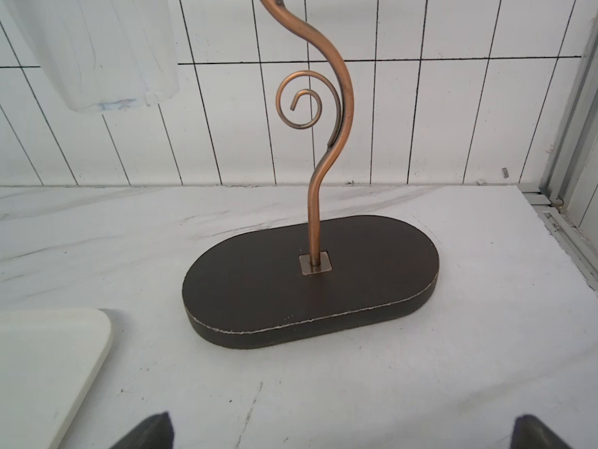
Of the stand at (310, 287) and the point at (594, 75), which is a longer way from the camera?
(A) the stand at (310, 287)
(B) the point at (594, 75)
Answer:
(B) the point at (594, 75)
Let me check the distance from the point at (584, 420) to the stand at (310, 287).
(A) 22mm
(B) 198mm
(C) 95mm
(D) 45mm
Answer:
(B) 198mm
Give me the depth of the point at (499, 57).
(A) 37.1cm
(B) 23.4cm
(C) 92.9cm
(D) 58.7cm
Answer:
(A) 37.1cm
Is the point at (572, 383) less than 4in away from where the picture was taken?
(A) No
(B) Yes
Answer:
(A) No
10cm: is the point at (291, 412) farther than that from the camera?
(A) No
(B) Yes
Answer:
(B) Yes
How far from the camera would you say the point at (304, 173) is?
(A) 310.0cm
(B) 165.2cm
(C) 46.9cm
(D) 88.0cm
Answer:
(C) 46.9cm
